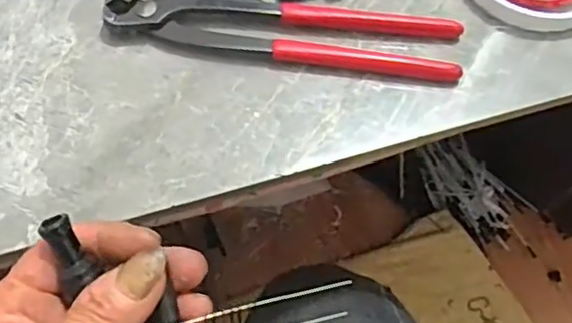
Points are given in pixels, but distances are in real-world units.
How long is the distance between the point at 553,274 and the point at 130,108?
0.979 meters

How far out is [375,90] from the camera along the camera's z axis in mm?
354

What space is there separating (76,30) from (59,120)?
61mm

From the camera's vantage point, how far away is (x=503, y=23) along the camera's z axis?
37.3 centimetres

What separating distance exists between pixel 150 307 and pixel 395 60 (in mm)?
188

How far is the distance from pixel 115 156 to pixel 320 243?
32.84 inches

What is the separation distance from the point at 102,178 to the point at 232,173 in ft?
0.225

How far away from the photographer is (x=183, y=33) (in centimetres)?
36.1

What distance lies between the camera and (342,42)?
0.366m

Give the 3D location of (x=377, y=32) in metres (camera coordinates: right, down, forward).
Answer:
(0.051, -0.074, 0.366)

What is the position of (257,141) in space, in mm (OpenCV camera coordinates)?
(-16, -11, 338)

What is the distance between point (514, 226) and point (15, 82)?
3.216 ft

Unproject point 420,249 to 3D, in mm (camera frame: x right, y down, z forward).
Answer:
(221, 143, 1115)

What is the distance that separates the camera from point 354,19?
14.30 inches

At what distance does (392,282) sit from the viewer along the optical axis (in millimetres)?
1082

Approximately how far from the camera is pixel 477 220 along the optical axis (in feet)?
3.634

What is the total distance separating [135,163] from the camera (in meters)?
0.334

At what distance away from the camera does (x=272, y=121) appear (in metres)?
0.343
